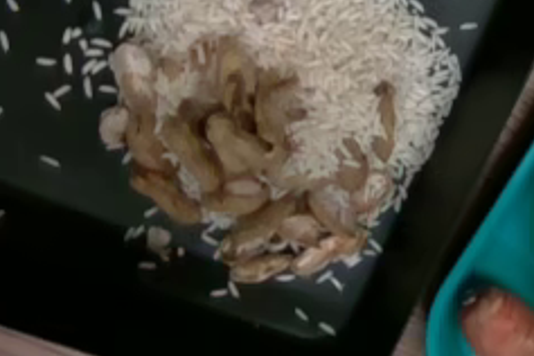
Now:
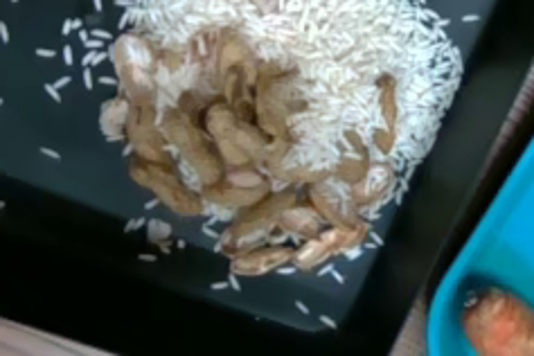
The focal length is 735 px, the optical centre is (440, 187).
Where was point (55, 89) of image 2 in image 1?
[55, 97]
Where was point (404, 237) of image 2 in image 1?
[403, 245]
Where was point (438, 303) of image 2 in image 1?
[436, 309]
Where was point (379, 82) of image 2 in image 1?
[378, 90]
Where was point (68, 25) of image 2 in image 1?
[69, 34]
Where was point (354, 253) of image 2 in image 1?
[353, 260]
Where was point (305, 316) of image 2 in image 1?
[304, 323]
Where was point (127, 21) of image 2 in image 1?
[127, 30]
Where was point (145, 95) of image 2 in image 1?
[145, 104]
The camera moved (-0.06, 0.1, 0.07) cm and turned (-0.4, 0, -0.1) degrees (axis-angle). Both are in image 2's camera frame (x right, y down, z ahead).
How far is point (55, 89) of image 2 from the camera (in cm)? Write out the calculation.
Same point in image 1: (55, 97)
Lens distortion: small
With the camera's turn undone = (55, 97) rotated by (0.4, 0, 0.1) degrees = (55, 91)
Parallax in y = 91 - 89 = 2 px, too small to triangulate
Depth by eye ~ 24.5 cm
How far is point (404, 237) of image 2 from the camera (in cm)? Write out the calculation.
Same point in image 1: (403, 245)
Lens distortion: small
With the camera's turn undone = (403, 245) rotated by (0.4, 0, 0.1) degrees = (403, 240)
Parallax in y = 240 - 237 = 3 px, too small to triangulate
Depth by eye ~ 27.2 cm
